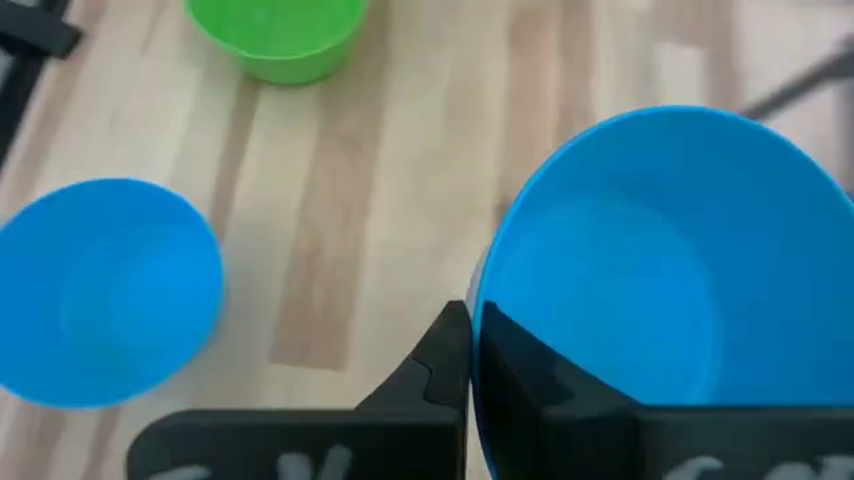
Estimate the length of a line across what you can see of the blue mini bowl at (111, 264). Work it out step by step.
Real size ≈ 11.7 cm
Edges: (112, 179), (112, 403)
Apparent size = 403 - 179 = 224 px
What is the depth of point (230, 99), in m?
0.298
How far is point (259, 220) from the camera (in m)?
0.281
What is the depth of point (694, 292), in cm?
14.4
